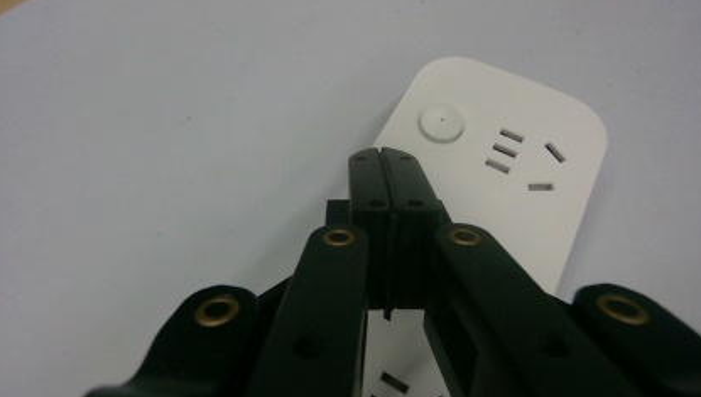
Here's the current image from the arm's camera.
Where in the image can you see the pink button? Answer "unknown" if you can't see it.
unknown
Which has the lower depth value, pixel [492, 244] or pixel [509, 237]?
pixel [492, 244]
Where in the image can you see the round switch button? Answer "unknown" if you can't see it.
[440, 124]
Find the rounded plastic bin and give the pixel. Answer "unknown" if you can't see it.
unknown
